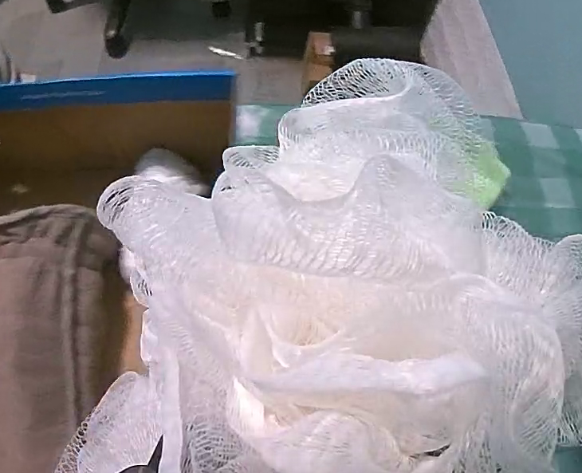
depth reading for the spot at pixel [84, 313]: 284 mm
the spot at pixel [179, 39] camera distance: 1317 mm
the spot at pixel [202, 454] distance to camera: 80 mm
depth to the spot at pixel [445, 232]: 96 mm
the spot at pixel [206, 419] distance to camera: 85 mm
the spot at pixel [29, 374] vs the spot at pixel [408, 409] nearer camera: the spot at pixel [408, 409]
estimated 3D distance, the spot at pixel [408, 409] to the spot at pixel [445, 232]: 37 mm
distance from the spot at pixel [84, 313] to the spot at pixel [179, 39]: 1219 mm
